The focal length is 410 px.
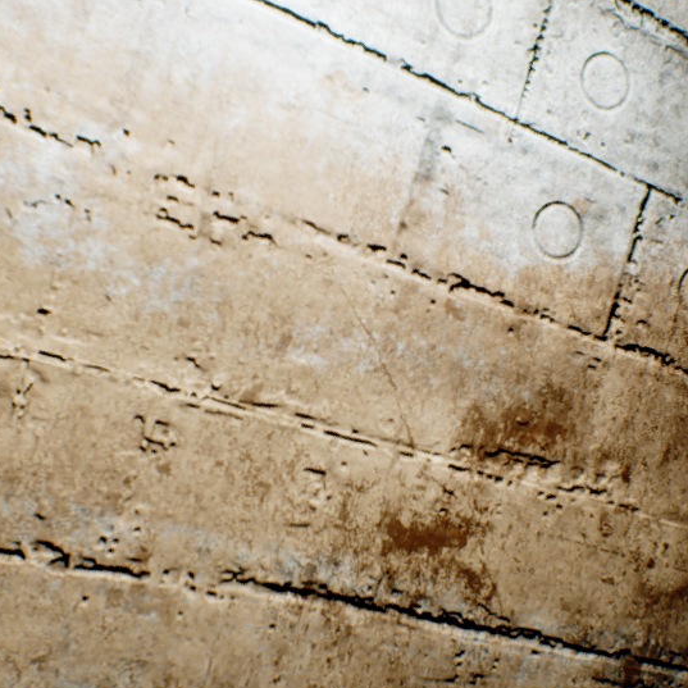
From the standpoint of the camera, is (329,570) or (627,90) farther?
(627,90)

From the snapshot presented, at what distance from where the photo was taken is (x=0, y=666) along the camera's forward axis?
66 cm

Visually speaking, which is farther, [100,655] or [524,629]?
[524,629]

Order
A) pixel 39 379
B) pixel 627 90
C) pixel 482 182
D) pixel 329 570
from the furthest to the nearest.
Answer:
pixel 627 90, pixel 482 182, pixel 329 570, pixel 39 379

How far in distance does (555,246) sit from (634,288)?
0.21 meters

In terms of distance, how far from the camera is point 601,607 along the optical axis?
0.83m

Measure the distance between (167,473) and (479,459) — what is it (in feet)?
1.88

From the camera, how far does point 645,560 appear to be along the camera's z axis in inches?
33.4

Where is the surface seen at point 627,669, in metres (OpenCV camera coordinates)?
(0.62, 0.71, 0.84)

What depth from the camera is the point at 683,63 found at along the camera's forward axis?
2.84ft

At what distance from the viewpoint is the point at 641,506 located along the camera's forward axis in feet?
2.78

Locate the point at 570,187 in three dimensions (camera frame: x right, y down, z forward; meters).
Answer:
(0.46, -0.31, 0.82)

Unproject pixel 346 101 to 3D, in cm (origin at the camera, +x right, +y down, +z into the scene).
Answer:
(1, -43, 75)

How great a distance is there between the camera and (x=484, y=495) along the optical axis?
0.79 metres

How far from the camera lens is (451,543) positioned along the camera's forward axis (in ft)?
2.55

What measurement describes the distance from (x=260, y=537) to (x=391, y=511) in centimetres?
24

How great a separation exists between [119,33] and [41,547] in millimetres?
835

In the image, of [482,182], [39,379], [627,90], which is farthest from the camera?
[627,90]

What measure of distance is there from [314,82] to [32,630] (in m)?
1.03

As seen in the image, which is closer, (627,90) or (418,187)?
(418,187)

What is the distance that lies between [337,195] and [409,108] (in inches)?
8.5

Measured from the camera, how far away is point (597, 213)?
2.73ft

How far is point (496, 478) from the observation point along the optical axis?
794mm
